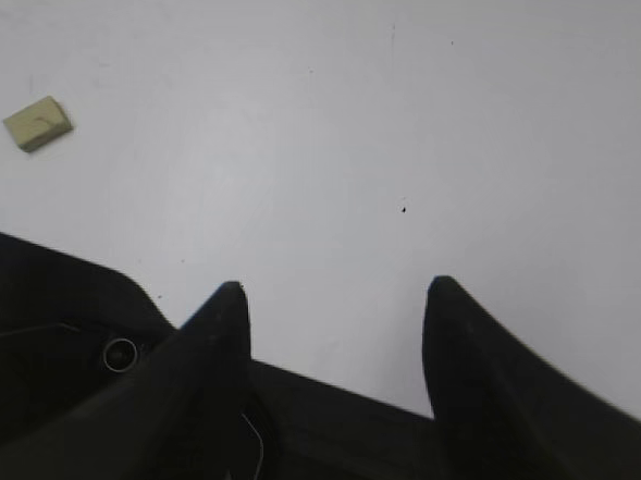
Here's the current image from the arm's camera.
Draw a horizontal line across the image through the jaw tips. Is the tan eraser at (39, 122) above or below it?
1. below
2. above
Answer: 2
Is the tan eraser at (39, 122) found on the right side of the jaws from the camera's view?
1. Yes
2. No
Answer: 2
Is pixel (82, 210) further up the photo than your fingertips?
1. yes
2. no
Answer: 1
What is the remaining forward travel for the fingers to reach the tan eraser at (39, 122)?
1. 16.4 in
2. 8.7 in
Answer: 2
